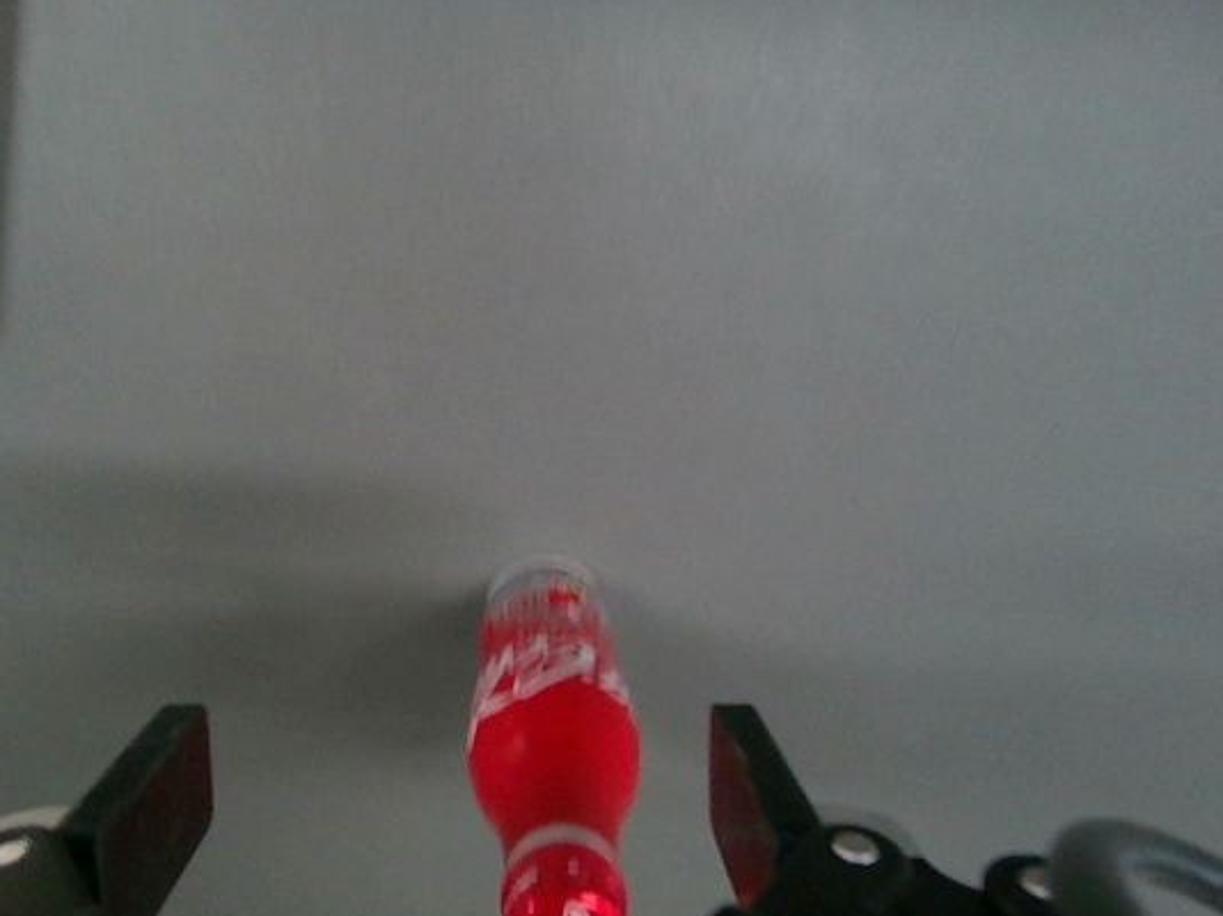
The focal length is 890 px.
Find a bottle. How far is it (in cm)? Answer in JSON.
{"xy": [553, 752], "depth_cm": 22.9}
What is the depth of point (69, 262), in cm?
34.6
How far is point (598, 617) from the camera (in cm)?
32.9
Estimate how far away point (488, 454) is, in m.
0.357
